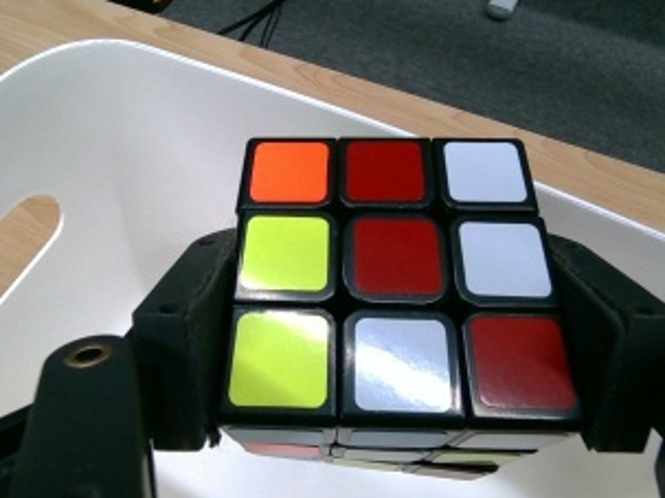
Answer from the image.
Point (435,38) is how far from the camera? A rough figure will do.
About 127 cm.
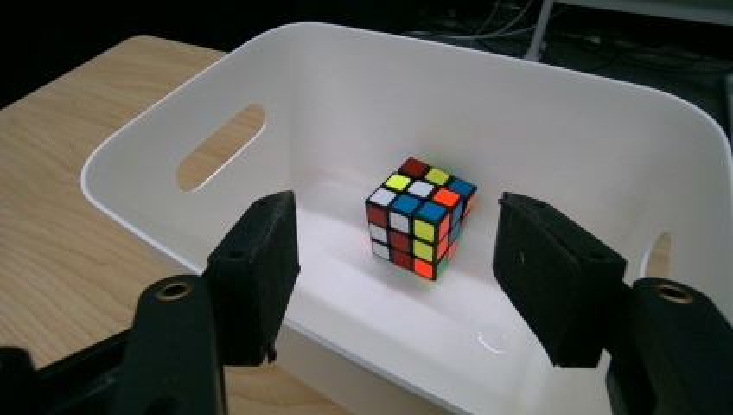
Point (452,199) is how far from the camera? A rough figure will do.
About 25 cm.
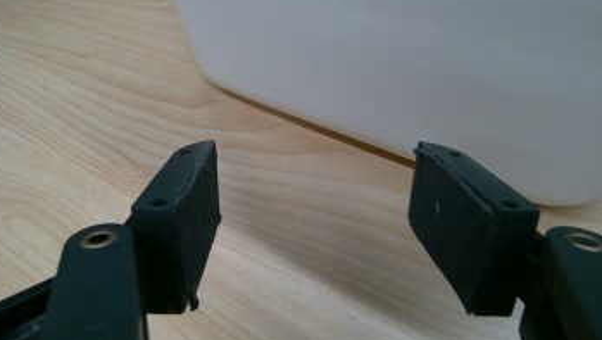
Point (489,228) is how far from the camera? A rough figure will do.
About 7 cm.
